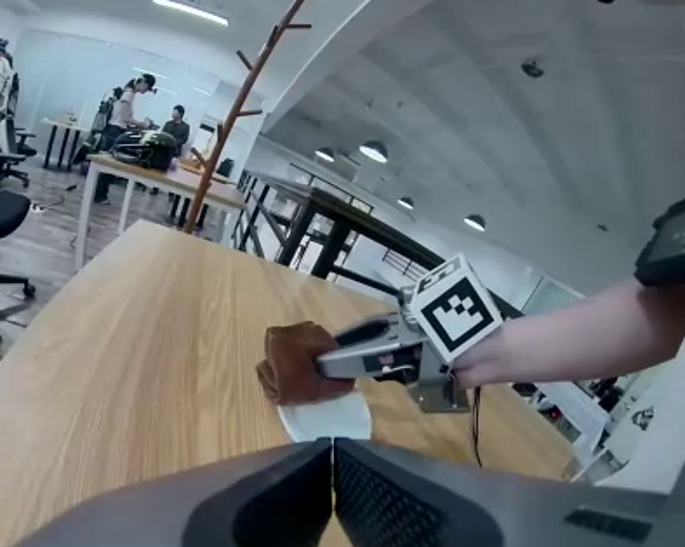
Depth-wise, of the point at x=534, y=160 and the point at x=425, y=297, the nearer is the point at x=425, y=297.
The range from the camera to the point at x=308, y=294 is 0.67 meters.
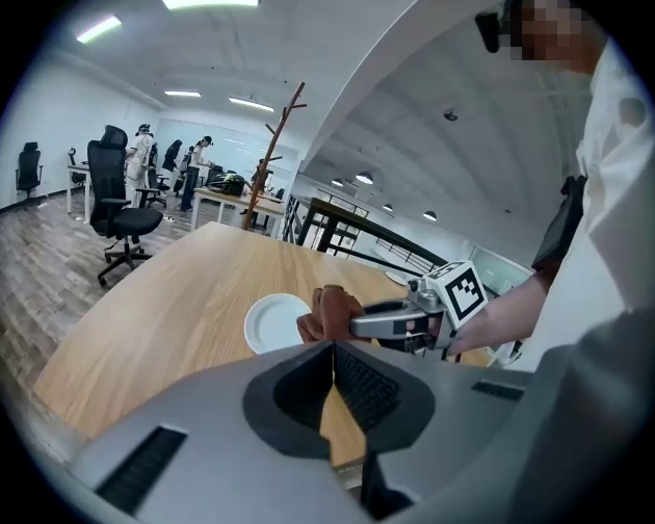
Depth-wise, of the point at x=195, y=250 and the point at x=256, y=311, the nearer is the point at x=256, y=311.
The range from the camera to the point at x=287, y=268 is 0.53 meters.
